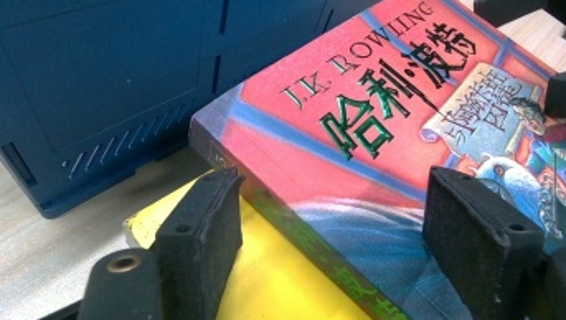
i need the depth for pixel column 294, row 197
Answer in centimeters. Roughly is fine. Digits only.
9
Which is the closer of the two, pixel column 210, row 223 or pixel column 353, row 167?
pixel column 210, row 223
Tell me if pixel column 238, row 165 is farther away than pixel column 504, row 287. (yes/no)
Yes.
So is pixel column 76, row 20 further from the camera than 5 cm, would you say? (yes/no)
Yes.
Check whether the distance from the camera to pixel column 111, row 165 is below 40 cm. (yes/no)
Yes.
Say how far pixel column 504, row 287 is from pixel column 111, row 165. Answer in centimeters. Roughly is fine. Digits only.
15
